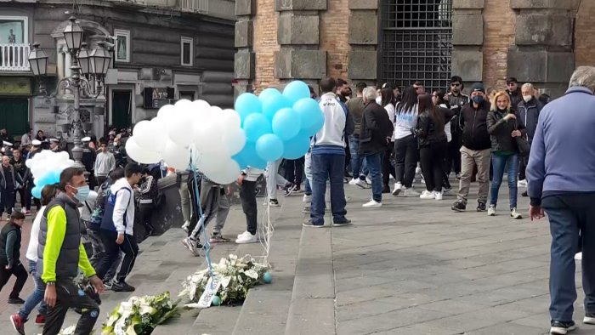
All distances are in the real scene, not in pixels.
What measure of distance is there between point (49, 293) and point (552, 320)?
14.7 feet

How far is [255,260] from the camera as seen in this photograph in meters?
10.7

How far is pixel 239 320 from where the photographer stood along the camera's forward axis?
7.98 meters

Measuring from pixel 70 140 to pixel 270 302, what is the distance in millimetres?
22497

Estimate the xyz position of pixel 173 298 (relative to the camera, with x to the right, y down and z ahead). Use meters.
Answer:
(-1.29, 1.36, 10.47)

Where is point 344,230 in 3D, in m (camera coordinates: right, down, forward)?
(0.57, 0.76, 12.01)

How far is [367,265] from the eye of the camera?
9648 mm

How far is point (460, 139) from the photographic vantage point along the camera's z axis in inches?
698

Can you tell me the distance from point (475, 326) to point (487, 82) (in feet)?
43.8

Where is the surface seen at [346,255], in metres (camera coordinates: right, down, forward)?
(0.50, 0.90, 10.27)

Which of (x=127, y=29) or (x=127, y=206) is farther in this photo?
(x=127, y=29)

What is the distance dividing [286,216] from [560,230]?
7398mm

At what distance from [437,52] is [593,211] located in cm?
1406

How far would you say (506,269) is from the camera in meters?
9.36

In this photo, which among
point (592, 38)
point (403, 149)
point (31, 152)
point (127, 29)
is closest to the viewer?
point (403, 149)

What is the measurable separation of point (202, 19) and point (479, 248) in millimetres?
32761

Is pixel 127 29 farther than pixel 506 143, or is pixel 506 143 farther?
pixel 127 29

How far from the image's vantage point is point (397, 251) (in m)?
10.5

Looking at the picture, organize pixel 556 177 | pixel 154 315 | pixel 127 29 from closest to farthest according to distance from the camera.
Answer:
pixel 556 177, pixel 154 315, pixel 127 29

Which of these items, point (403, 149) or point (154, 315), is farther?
point (403, 149)

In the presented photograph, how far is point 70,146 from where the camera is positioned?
2841 centimetres

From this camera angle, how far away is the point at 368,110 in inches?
588

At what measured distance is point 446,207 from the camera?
1442 cm
